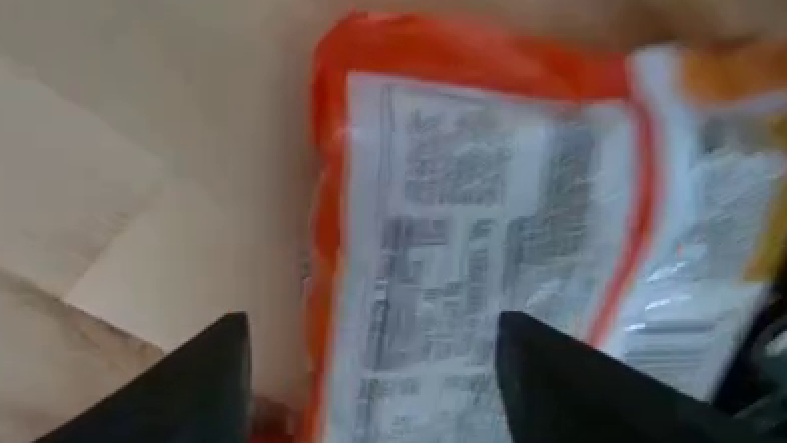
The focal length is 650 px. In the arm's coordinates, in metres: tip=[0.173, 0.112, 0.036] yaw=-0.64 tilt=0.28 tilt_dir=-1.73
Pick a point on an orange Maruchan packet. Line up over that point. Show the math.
Orange Maruchan packet: at (535, 161)
Spot straight below the gripper: (358, 262)
Gap right in the image ~ 0.035 m
Gap up in the image ~ 0.017 m
Image right, in the arm's axes = (cos(yaw), sin(yaw)) = (cos(-0.64), sin(-0.64)) = (0.802, -0.597)
Image up, in the arm's axes = (-sin(yaw), cos(yaw)) = (0.597, 0.802)
Move = gap right * image right + gap up * image up = 0.035 * (0.802, -0.597) + 0.017 * (0.597, 0.802) = (0.038, -0.007) m
Target = tip + move = (0.173, 0.112) + (0.038, -0.007) = (0.211, 0.105) m
Distance to move = sqrt(0.038**2 + (-0.007)**2) = 0.039 m
Lined up already (within 0.02 m)? 0.039 >= 0.02, so no
